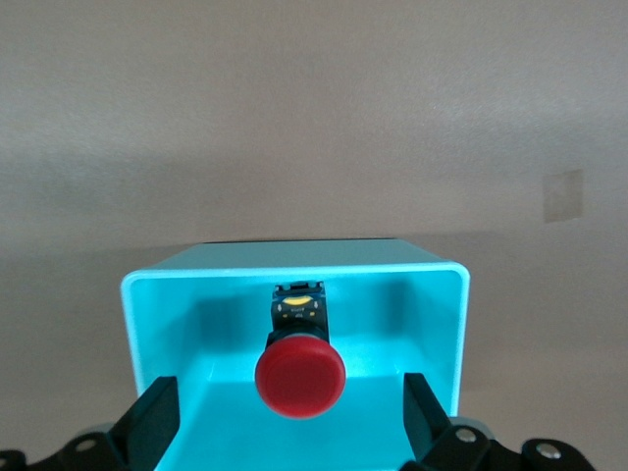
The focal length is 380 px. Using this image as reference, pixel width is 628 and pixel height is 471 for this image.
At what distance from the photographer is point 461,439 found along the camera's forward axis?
0.103 metres

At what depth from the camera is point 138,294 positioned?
0.160m

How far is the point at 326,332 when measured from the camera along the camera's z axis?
181 mm

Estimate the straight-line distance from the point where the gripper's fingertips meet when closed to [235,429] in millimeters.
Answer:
71

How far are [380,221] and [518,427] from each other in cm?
18.2

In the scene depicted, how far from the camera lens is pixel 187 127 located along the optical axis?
0.681 ft

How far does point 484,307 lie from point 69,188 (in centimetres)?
25.9

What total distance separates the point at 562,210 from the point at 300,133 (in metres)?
0.165

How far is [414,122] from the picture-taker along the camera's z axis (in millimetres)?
213

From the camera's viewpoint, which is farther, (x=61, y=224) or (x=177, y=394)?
(x=61, y=224)

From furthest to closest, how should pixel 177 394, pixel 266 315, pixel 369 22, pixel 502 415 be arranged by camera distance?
pixel 502 415, pixel 266 315, pixel 369 22, pixel 177 394

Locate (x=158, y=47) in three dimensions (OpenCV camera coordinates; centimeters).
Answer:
(-8.3, -10.1, 19.7)

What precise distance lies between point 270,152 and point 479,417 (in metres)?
0.227

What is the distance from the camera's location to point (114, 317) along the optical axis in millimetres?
232

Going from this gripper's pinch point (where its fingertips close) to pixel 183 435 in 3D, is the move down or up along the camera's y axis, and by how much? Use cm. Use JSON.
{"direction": "down", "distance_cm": 4.2}

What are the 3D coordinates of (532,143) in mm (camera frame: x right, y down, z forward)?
(125, -56, 219)

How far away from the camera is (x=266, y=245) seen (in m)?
0.211

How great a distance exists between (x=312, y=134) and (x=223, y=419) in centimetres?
16.9

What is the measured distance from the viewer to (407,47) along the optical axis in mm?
203

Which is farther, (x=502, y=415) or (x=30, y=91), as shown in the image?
(x=502, y=415)

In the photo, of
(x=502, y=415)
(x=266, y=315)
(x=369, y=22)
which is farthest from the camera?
(x=502, y=415)

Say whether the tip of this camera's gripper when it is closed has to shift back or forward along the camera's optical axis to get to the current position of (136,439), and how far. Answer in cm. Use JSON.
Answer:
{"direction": "back", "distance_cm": 4.9}

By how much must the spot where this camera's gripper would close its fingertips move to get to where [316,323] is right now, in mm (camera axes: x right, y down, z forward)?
(10, -23, 14)

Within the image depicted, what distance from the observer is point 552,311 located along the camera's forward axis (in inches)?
9.66

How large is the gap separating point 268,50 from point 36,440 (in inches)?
11.27

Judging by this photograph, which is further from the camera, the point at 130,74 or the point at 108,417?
the point at 108,417

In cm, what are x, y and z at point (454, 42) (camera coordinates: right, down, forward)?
(7.4, -10.6, 20.3)
